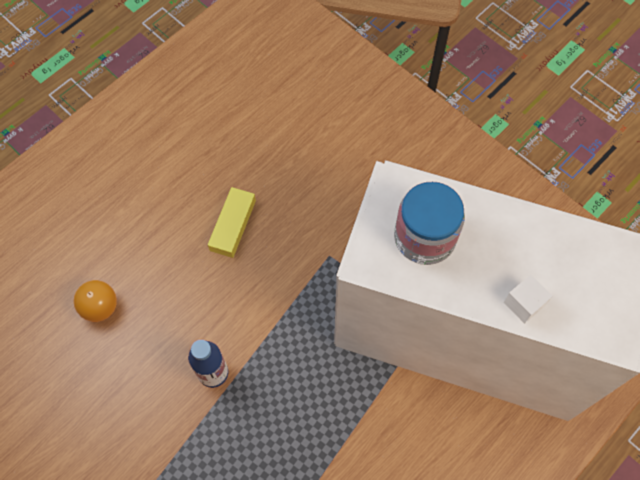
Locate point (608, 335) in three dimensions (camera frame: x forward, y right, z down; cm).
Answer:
(108.8, 39.1, 12.9)

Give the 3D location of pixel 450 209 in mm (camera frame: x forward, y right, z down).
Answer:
(1058, 172, -40)

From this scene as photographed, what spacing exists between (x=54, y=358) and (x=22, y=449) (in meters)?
0.162

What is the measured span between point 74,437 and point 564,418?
33.05 inches

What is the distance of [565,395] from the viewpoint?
4.131 feet

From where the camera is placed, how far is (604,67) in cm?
249.1

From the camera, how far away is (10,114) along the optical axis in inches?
95.91

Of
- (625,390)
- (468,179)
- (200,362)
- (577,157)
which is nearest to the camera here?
(200,362)

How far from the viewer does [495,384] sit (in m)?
1.328

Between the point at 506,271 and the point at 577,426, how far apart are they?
41.7cm

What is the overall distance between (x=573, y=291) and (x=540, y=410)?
34.7cm

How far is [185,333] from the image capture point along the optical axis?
1449mm

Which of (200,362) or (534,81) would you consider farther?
(534,81)

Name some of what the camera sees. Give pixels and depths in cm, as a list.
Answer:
- cube [527,299]: 106.6 cm
- block [232,222]: 150.3 cm

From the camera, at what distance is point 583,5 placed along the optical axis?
101.82 inches

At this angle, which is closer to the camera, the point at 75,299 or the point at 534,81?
the point at 75,299

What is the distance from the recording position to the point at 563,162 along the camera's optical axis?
2360 mm

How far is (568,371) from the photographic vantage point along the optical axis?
115.5cm
